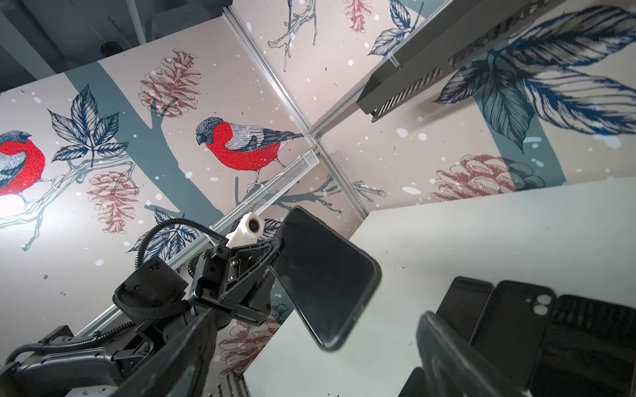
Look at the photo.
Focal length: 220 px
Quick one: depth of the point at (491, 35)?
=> In this image, the depth of the point at (491, 35) is roughly 0.325 m.
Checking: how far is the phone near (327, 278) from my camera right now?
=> Along the camera's viewing axis, the phone near (327, 278) is 0.190 m out.
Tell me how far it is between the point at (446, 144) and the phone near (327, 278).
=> The vector from the point at (446, 144) to the phone near (327, 278) has a length of 0.580 m.
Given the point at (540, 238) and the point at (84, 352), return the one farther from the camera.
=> Comparing how far the point at (540, 238) and the point at (84, 352) are from the camera, the farther is the point at (540, 238).
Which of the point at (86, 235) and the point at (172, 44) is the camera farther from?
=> Given the point at (86, 235) and the point at (172, 44), the farther one from the lens is the point at (172, 44).
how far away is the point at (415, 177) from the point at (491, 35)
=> Straight-line distance, the point at (491, 35) to the point at (415, 177): 0.453 m.
